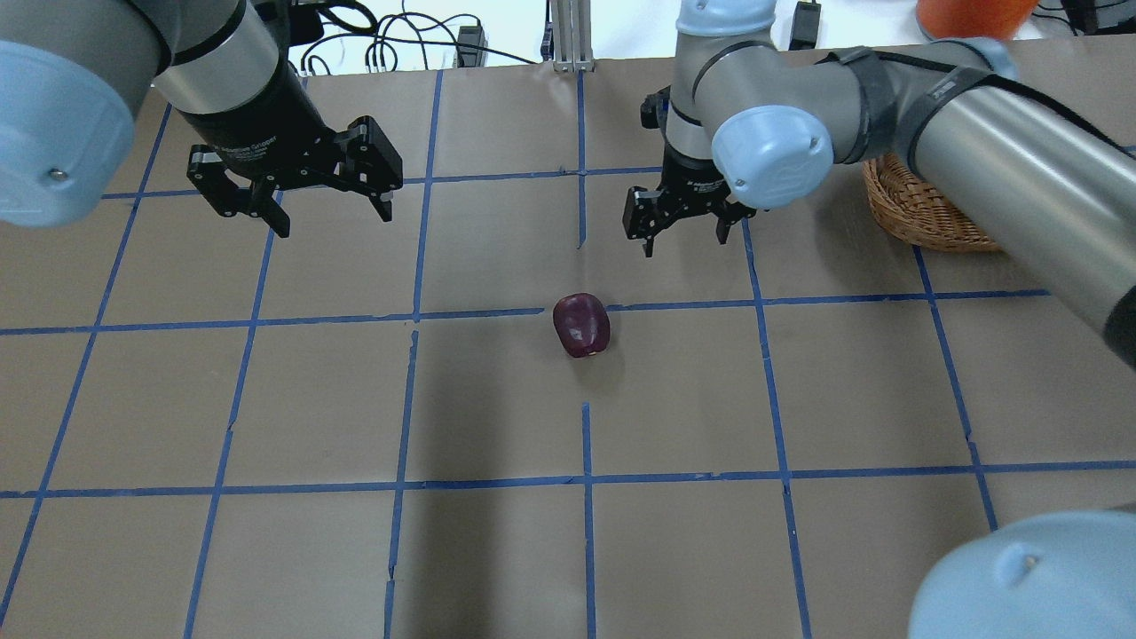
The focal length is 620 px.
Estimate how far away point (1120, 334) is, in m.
0.308
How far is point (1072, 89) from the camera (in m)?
0.997
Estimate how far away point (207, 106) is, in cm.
37.2
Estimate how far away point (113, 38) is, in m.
0.265
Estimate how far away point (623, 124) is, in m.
1.018
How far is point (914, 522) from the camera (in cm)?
74.5
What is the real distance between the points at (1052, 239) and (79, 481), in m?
1.065
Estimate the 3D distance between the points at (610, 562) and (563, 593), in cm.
6.6
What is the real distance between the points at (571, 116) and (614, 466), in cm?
58.0
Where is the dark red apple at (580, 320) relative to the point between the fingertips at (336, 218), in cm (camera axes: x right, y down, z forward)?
22.0, 9.1, 25.4
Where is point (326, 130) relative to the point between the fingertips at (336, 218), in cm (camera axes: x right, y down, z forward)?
2.9, -4.8, -9.8
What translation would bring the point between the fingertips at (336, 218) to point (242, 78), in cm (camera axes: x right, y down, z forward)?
1.3, -5.4, -18.1
